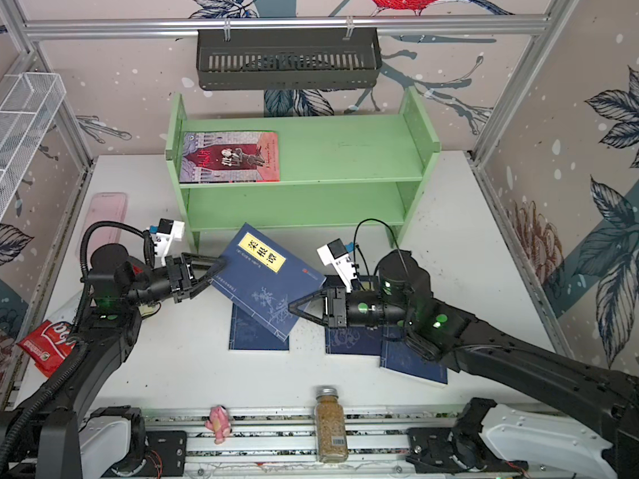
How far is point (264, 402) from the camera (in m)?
0.801
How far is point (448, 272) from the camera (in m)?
0.992
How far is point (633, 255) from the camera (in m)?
0.738
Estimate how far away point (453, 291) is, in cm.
95.3
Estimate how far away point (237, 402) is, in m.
0.801
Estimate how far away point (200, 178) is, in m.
0.806
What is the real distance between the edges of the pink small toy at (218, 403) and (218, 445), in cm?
6.8
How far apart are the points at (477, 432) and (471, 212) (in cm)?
60.5
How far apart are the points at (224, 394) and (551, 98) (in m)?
0.992
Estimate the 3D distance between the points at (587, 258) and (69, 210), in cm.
125.6
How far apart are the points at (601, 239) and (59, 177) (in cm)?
127.6
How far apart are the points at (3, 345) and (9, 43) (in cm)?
66.8
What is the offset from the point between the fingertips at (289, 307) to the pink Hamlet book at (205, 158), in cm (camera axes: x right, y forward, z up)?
-16.3, 12.7, 26.9
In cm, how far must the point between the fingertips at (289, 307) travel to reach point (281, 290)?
3.4
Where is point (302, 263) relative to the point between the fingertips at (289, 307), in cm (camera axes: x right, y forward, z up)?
2.3, 1.6, 7.3
